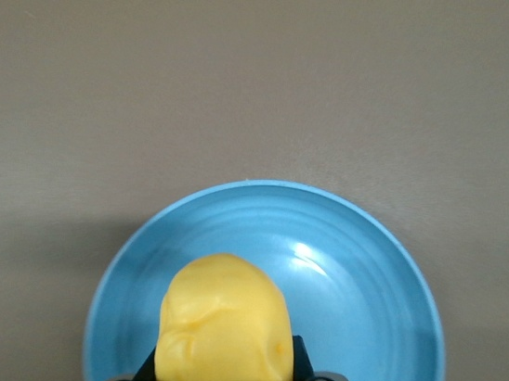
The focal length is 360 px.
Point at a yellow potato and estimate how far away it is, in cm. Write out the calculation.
Pixel: (225, 352)
Edge pixels: (156, 349), (292, 349)
Apparent size = 292 − 156 = 136 px
True size ≈ 4.6 cm
Depth = focal length × true size ÷ apparent size = 360 × 4.6 ÷ 136 = 12.2 cm
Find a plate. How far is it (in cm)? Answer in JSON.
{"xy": [360, 301], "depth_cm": 21.2}
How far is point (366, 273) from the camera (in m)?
0.210
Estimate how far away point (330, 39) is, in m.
0.223
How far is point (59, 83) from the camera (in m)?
0.228
